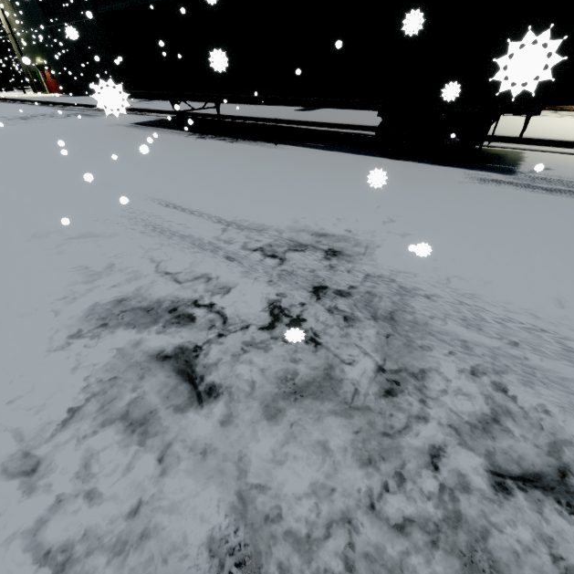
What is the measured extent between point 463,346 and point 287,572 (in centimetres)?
207

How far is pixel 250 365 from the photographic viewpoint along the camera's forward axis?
2370 millimetres

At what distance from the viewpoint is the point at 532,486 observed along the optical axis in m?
1.66

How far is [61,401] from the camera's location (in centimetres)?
214

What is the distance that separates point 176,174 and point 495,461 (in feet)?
24.1

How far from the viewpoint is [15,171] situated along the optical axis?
7334 mm

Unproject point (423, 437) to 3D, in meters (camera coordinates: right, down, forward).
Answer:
(0.89, 0.98, 1.89)

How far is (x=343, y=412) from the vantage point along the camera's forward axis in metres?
2.05

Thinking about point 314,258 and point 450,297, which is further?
point 314,258

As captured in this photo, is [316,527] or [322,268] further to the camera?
[322,268]

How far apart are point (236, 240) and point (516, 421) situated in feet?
11.4

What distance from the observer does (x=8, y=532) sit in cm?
153

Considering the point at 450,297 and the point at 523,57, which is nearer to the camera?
the point at 523,57

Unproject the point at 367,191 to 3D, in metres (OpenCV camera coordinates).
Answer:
(1.57, -1.87, 5.70)

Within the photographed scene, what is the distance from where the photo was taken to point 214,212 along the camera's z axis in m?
4.95

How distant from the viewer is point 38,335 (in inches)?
106

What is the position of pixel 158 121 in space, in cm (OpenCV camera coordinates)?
(-625, -804, 1421)

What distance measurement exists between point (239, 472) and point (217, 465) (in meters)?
0.14

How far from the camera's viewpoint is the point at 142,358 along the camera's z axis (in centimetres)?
245

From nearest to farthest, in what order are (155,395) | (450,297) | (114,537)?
(114,537)
(155,395)
(450,297)

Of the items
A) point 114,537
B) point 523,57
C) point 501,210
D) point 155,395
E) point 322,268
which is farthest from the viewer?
point 501,210

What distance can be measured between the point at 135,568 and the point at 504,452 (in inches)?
84.5

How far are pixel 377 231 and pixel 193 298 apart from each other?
2.78 meters
